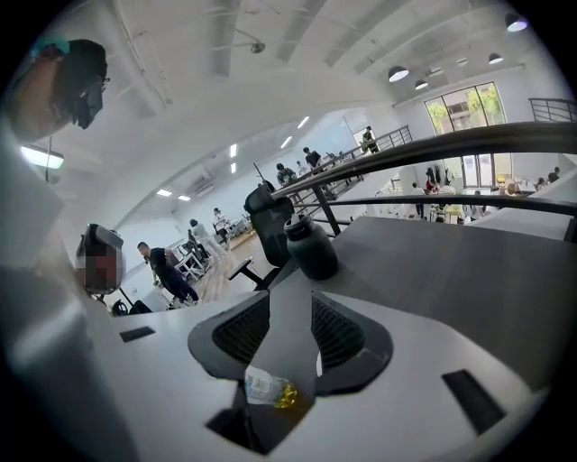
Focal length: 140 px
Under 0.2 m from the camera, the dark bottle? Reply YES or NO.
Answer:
NO
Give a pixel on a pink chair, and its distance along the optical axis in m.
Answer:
I can't answer that: there isn't a pink chair in the photo.
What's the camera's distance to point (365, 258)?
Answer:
~0.385 m
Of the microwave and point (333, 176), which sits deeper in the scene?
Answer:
I can't tell, because I don't see any microwave.
